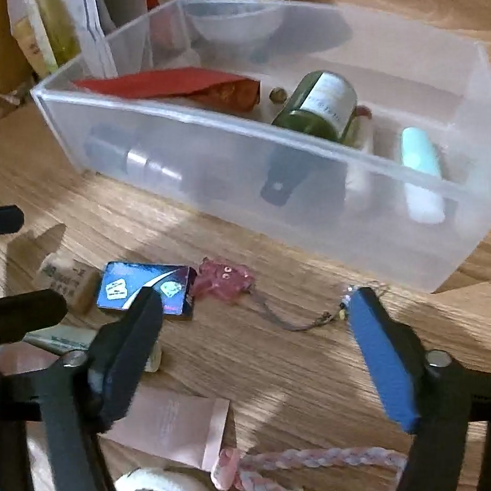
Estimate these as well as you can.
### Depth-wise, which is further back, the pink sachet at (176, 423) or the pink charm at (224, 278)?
The more distant is the pink charm.

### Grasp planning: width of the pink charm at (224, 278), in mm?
Just about 20 millimetres.

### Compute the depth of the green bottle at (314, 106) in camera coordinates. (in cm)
Roughly 16.7 centimetres.

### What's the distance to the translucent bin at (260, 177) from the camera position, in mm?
It's 133 millimetres away.

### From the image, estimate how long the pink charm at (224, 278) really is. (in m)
around 0.029 metres

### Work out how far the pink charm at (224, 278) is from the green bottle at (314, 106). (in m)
About 0.101 metres apart.

